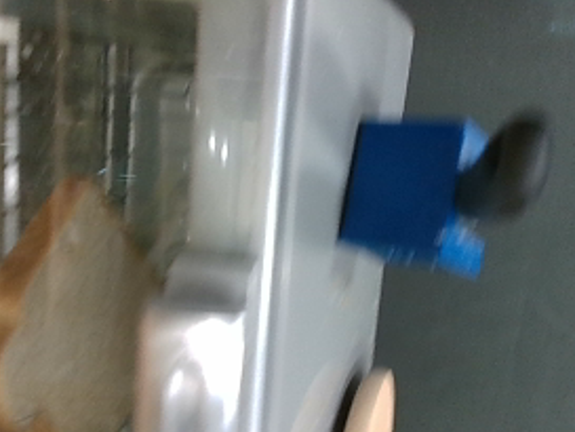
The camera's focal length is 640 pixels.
Work out how far the surface at (498, 159) is from the camera's viewpoint. Report lengths in mm. Answer: 156 mm.
Is the surface at (403, 218) nearer than 100 mm to the camera or not? Answer: No.
Is the surface at (302, 405) less than 300 mm from the camera? Answer: Yes.
I need to know: is the surface at (544, 336) nearer the camera than the surface at (192, 201) is? Answer: No.
Could you estimate how far the surface at (352, 293) is from the camera (mm)? Answer: 277 mm.
I'm wondering how far the surface at (215, 144) is from the surface at (498, 159). Report lengths in mm. Answer: 71 mm.
what's the real distance the surface at (544, 336) to the surface at (302, 405)
Report lengths in mm. Answer: 301 mm.
